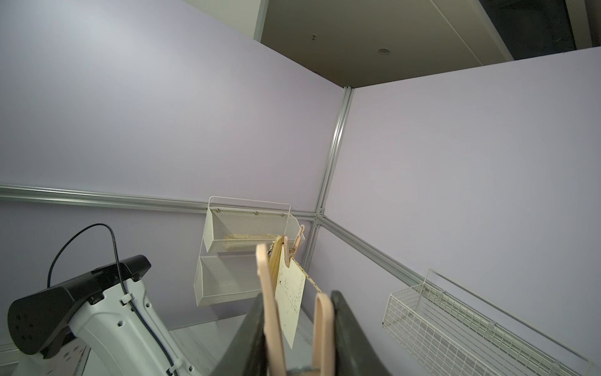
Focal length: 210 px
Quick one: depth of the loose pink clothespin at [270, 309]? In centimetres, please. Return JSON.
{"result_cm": 7.3}

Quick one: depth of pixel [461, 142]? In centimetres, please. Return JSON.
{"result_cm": 54.7}

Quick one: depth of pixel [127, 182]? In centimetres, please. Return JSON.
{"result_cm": 59.3}

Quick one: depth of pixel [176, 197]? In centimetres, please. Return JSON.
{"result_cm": 66.6}

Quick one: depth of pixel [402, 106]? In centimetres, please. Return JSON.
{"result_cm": 70.0}

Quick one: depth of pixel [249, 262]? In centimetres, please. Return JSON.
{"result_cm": 82.0}

